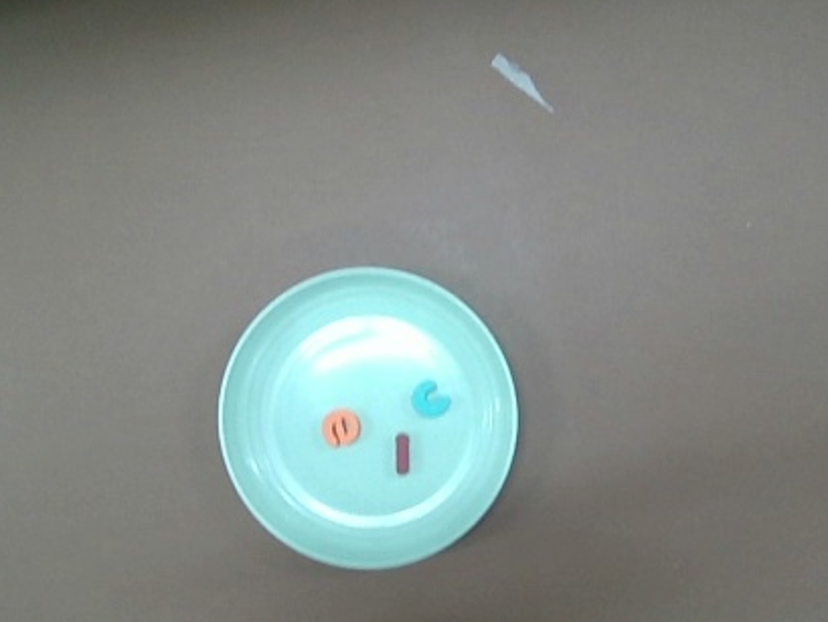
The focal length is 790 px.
The green plate — how wide is it in reality? A rough figure will do.
=> Probably around 197 mm.
